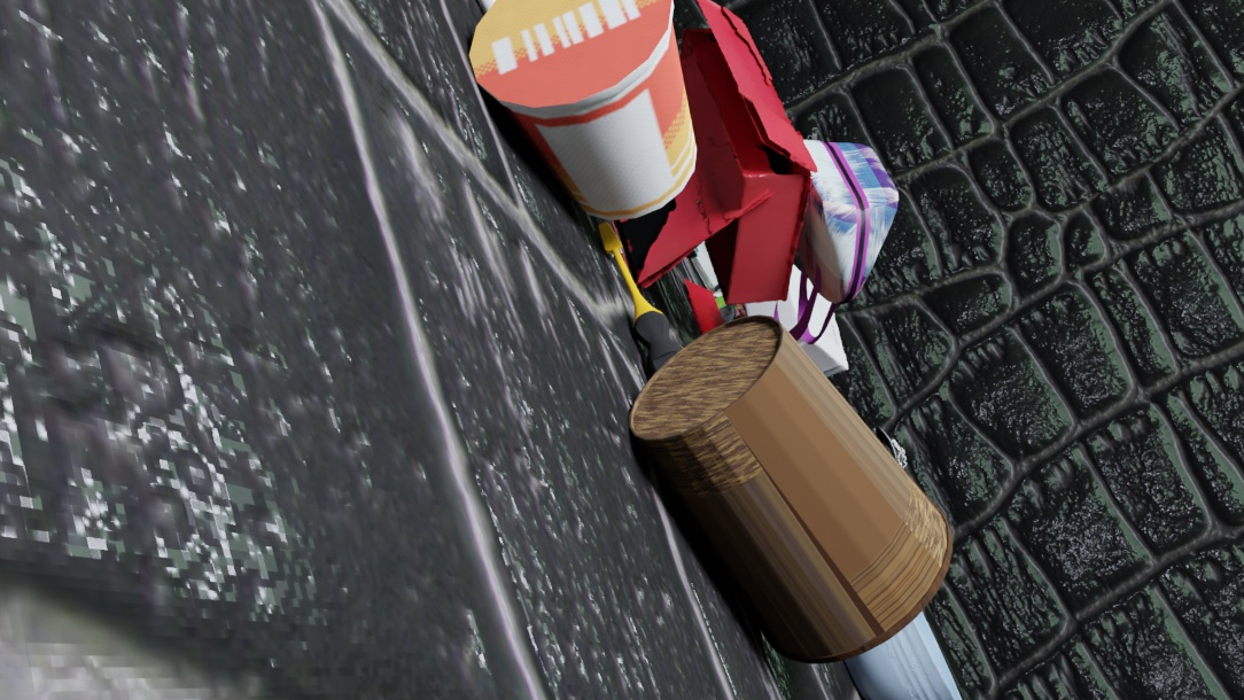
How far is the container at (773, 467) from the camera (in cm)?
60.7
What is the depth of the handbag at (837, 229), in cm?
85.6
